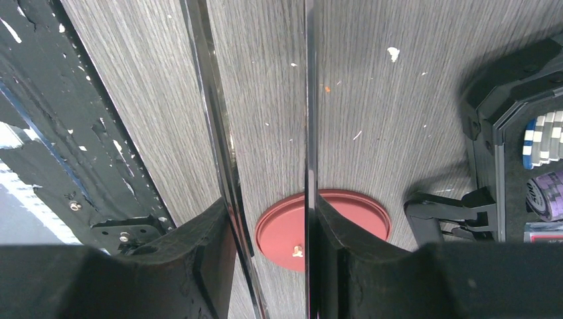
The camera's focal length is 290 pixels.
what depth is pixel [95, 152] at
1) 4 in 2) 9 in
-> 2
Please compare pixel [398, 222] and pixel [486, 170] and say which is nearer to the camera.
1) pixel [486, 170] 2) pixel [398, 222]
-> 1
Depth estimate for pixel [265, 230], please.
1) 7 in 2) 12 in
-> 2
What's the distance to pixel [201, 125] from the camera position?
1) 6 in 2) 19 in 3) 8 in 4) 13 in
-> 3
